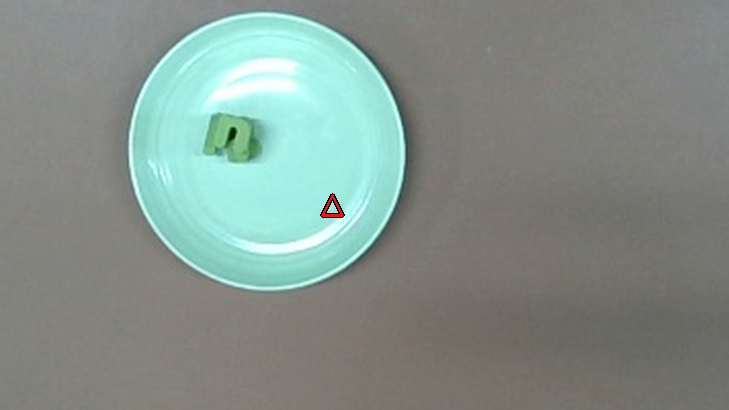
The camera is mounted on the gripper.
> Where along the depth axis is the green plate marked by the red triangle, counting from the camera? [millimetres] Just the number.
594
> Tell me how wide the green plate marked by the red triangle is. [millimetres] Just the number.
200
